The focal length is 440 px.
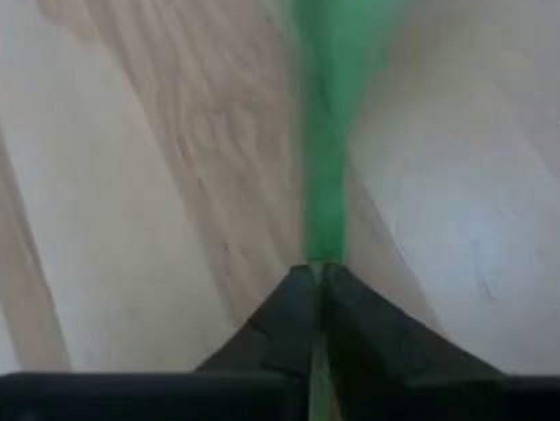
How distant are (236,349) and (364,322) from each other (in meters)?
0.024

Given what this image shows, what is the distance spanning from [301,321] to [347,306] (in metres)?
0.011

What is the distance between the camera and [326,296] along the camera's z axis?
0.295 ft

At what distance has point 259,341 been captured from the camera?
6.8 cm

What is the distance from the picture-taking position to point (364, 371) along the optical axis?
0.074 metres

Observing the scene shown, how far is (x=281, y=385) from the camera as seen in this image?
36mm

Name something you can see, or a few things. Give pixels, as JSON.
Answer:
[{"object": "green stem", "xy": [330, 137]}]

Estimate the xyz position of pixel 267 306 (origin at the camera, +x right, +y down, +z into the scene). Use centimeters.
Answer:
(-0.2, 1.8, 8.2)

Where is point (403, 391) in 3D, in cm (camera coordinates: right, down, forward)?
(1.6, 2.4, 5.8)

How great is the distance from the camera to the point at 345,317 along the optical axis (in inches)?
3.23

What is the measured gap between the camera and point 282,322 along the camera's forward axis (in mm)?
75

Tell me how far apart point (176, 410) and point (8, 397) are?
0.014 m

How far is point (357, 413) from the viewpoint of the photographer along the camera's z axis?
0.260 ft

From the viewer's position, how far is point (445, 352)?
0.065 meters
